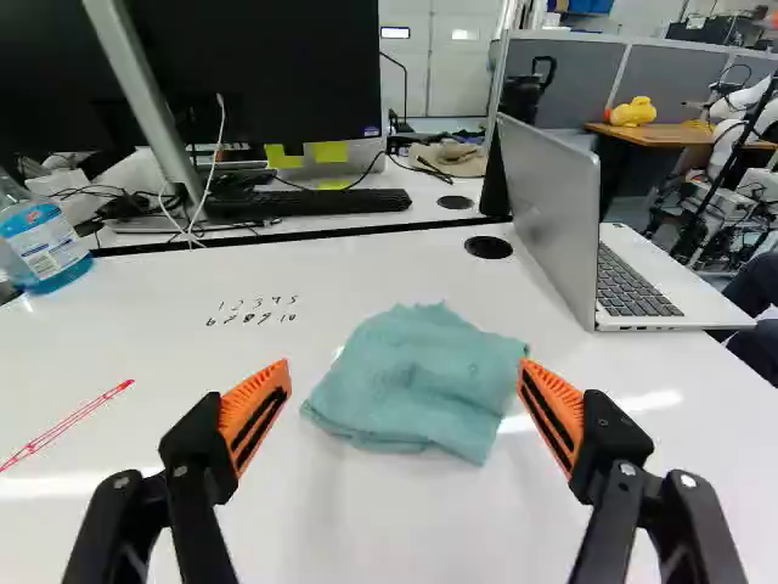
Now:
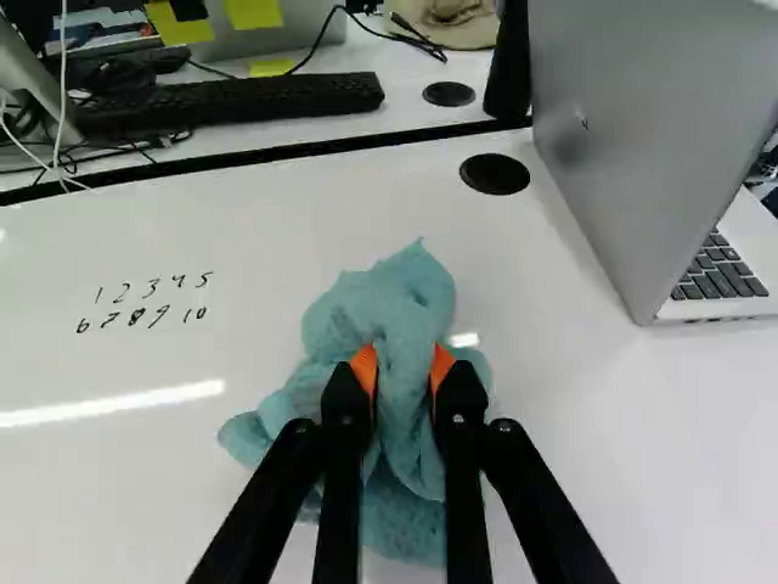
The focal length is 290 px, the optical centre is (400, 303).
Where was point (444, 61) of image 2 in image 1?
[451, 183]
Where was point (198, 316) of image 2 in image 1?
[290, 319]
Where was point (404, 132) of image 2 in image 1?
[425, 222]
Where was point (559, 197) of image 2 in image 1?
[533, 262]
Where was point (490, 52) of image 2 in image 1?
[482, 179]
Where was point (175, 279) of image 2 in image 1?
[274, 298]
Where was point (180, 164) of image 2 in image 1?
[273, 237]
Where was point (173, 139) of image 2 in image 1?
[271, 222]
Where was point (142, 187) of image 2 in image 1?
[248, 248]
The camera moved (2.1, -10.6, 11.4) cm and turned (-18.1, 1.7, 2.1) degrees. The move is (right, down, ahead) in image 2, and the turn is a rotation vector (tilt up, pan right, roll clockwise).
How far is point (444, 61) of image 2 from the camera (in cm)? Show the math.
Match in image 1: (451, 183)
Lens distortion: small
Corrected for the turn = (451, 183) rotated by (18.1, -1.7, -2.1) degrees = (445, 53)
Shift in y = 53 - 61 = -8 px, too small to triangulate
Depth ≈ 55.2 cm
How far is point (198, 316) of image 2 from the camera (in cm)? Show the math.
Match in image 1: (290, 319)
Lens distortion: small
Corrected for the turn = (290, 319) rotated by (18.1, -1.7, -2.1) degrees = (275, 230)
Shift in y = 230 - 316 = -86 px
Pixels from centre = 230 - 303 = -73 px
Depth = (focal length · move down - pixels from centre · move ahead) / shift = (290 · (-10.6) - (-73) · 11.4) / (-86) = (-3074 - (-832.2)) / (-86) = -2241.8 / (-86) = 26.1 cm
